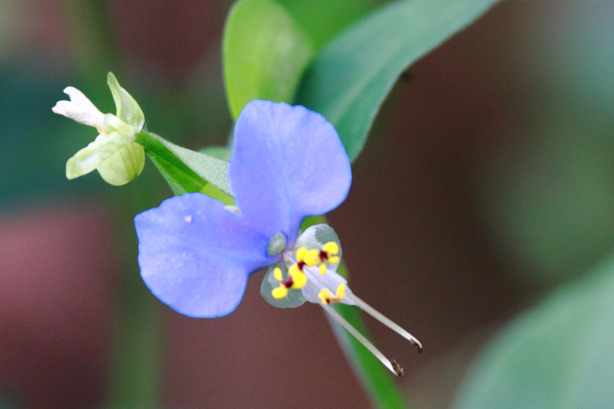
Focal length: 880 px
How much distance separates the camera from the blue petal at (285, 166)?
~6.8 cm
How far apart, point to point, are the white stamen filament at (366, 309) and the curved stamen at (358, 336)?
~0.6 cm
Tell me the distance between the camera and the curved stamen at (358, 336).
~7.8 cm
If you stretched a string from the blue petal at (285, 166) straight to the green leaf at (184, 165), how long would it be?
~0.9 cm
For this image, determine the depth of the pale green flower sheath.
~6.7 cm
